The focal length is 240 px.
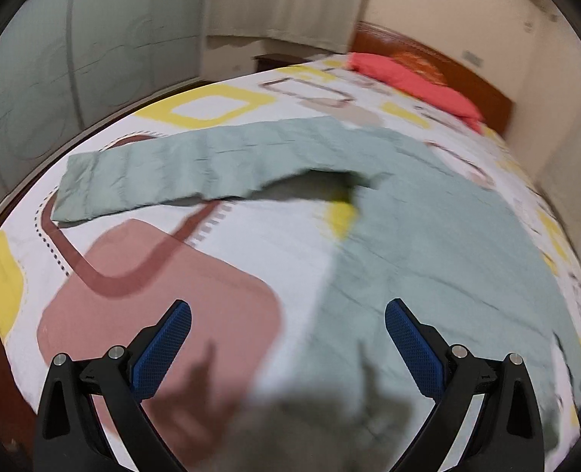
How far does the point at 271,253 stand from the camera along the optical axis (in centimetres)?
20.9

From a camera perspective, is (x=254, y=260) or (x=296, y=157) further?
(x=296, y=157)

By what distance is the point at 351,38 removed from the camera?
1.218 meters

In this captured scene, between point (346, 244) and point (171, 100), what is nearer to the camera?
point (346, 244)

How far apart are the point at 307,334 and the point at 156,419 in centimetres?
13.1

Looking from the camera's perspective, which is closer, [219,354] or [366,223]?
[219,354]

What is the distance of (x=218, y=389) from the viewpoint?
5.08 inches

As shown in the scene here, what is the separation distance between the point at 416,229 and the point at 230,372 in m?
0.229

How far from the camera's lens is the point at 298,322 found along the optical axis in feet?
0.573

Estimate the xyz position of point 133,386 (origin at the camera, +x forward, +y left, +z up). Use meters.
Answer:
(0.050, 0.049, -0.047)

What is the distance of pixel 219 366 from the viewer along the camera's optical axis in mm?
139

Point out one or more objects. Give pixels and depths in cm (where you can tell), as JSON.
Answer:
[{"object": "pale green quilted jacket", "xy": [434, 234], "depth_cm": 23.9}, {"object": "bed", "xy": [274, 234], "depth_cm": 22.3}, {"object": "wooden headboard", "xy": [476, 82]}, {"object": "red pillow", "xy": [415, 82], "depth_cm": 100.1}]

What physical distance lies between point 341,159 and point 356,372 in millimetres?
221

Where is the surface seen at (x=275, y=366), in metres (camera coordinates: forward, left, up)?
(0.149, 0.010, -0.093)

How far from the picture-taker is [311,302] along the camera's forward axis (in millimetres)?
188

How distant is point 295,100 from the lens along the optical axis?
0.485 meters

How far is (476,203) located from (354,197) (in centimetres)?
27.1

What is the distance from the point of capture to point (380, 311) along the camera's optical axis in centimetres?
17.6
